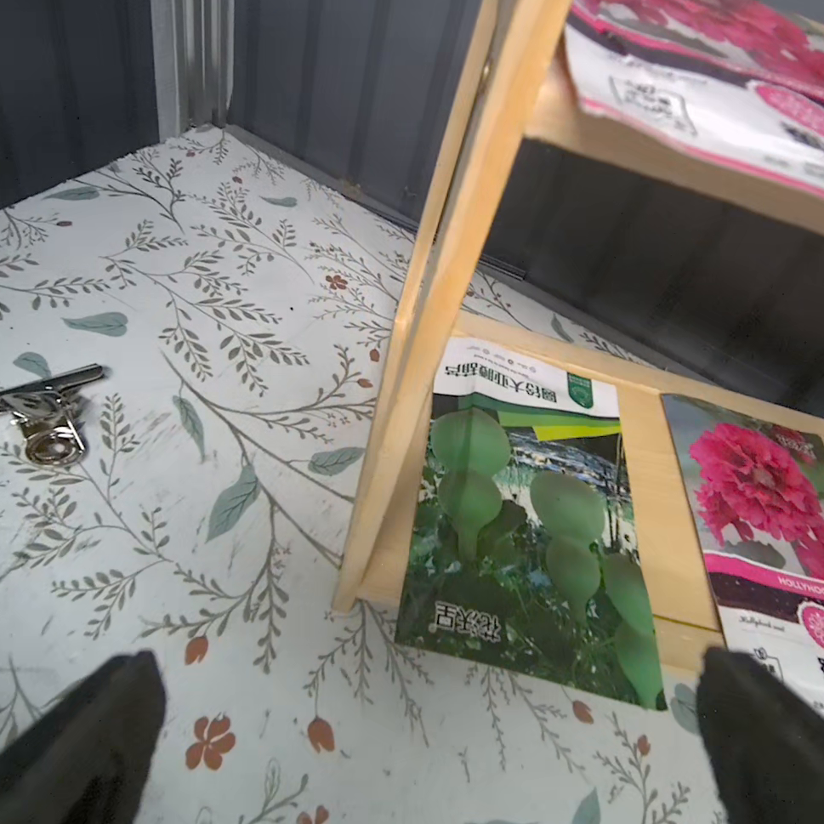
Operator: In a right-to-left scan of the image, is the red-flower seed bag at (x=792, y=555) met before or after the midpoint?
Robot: before
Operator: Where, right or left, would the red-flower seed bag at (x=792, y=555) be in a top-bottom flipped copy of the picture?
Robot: right
